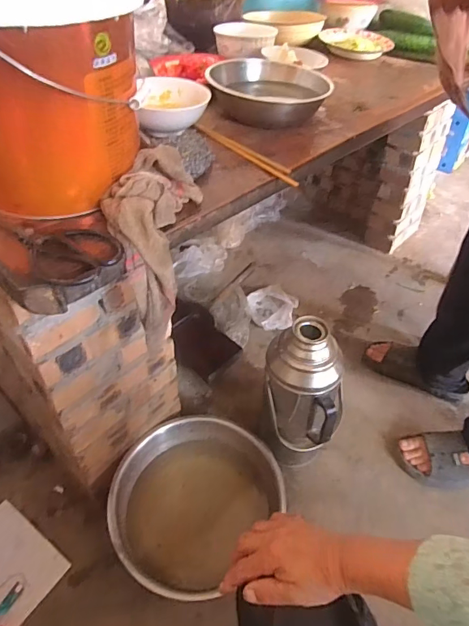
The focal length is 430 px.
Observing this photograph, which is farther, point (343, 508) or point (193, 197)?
point (343, 508)

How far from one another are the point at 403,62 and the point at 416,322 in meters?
0.76

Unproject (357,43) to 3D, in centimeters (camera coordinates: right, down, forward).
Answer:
(34.7, -75.9, 114.8)

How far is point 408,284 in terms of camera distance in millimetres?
1479

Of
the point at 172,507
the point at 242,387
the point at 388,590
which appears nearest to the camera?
the point at 388,590

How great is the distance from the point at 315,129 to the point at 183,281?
61.6cm

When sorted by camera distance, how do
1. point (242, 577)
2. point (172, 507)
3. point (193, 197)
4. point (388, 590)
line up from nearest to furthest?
point (388, 590) → point (242, 577) → point (193, 197) → point (172, 507)

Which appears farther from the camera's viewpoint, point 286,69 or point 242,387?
point 242,387

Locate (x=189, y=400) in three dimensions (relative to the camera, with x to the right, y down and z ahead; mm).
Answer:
(-112, 214, 1104)

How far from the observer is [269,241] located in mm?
1570

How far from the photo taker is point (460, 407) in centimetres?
112.0

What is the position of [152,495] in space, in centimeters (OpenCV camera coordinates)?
(-16.3, 36.1, 90.7)

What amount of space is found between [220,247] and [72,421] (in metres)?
0.85

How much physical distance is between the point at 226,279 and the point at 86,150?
0.80 meters

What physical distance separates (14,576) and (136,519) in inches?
8.71

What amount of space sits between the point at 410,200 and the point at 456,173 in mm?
806

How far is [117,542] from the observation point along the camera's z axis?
2.614 ft

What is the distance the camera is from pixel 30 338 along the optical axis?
588 mm

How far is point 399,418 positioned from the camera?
1081 millimetres

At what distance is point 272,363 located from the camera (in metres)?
0.83

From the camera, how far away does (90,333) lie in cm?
67.2

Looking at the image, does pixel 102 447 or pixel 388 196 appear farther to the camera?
pixel 388 196

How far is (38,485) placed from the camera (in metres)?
0.95
